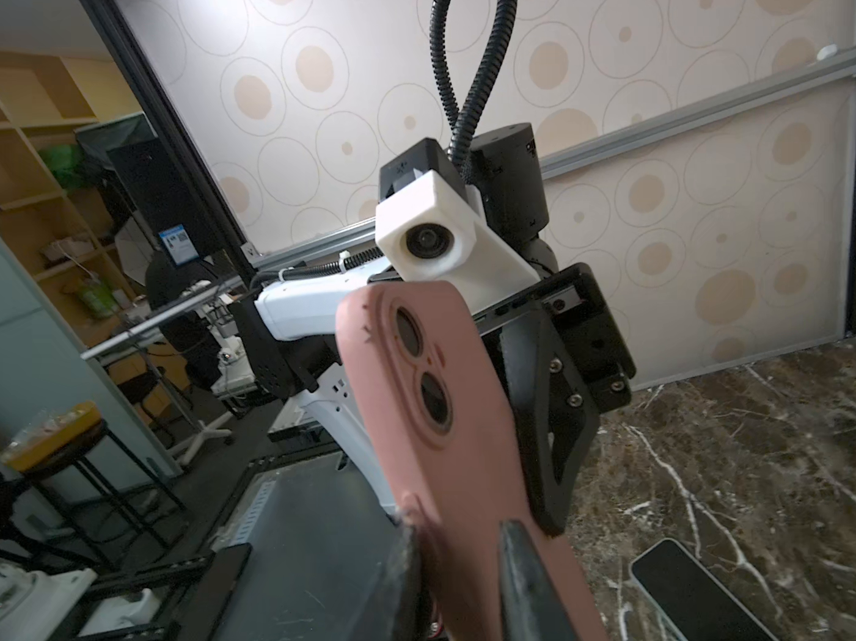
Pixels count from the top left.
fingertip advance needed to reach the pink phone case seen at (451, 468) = 15 mm
